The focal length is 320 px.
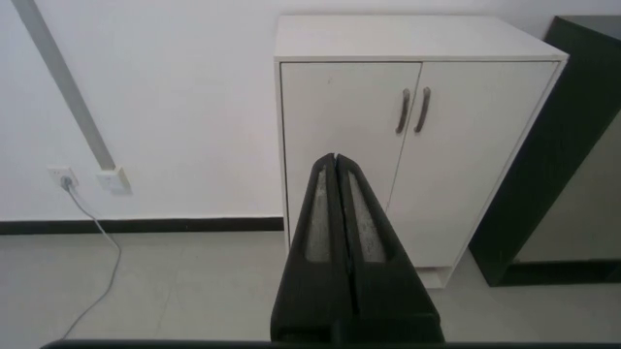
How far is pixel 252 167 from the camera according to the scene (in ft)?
3.576

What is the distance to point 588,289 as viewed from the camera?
114.0 cm

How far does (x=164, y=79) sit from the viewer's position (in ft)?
2.895

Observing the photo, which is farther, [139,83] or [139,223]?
[139,223]

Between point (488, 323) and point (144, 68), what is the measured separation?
1299mm

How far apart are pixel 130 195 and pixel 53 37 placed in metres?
0.544

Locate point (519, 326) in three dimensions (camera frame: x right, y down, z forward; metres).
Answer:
(0.685, 0.484, 1.032)

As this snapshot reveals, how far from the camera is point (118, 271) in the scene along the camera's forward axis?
1.153 metres

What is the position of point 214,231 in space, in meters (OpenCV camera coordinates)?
(-0.379, 0.215, 1.286)

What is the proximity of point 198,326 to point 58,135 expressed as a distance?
0.738 meters

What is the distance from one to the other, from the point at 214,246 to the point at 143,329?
13.90 inches

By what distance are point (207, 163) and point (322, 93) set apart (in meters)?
0.612

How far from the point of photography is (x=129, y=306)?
3.460 ft

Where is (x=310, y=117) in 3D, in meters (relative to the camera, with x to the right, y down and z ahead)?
(0.002, -0.118, 0.627)

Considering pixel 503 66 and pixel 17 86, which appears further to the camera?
pixel 17 86

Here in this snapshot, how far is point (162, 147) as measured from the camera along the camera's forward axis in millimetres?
1026

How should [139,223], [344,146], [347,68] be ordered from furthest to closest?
[139,223], [344,146], [347,68]

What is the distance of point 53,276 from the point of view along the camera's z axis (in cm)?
113.8

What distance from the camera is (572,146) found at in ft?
2.505

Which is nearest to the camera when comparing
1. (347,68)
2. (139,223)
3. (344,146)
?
(347,68)

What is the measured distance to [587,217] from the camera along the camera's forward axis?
0.908 meters

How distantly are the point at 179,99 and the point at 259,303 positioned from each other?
0.696m

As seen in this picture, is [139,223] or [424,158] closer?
[424,158]
